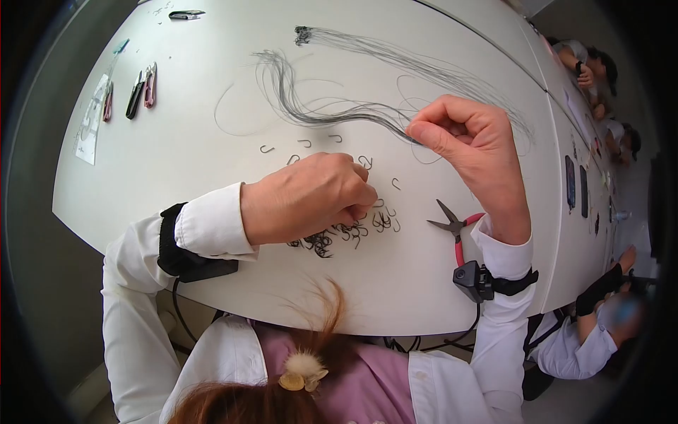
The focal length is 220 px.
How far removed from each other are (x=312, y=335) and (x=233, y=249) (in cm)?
13.0

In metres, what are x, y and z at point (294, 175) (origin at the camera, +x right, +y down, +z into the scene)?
(-0.030, -0.024, 0.154)

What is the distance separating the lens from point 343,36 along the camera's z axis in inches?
9.49

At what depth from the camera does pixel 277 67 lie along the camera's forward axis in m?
0.227

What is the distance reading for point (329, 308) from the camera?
0.732 feet

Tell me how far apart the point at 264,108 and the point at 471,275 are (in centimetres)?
30.2

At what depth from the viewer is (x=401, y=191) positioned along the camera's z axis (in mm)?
243

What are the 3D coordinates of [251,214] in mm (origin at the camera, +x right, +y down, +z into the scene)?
(-56, 4, 137)

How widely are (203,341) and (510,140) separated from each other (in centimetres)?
31.8

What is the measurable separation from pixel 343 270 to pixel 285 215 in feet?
0.378

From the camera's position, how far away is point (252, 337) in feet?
0.627

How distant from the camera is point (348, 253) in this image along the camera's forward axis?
232mm

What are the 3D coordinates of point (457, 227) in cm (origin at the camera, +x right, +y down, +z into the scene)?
(15.5, 2.5, 24.4)

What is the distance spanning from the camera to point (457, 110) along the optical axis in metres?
0.124

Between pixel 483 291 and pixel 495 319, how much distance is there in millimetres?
80

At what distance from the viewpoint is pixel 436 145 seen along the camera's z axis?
13.9 cm

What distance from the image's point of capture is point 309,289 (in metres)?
0.225
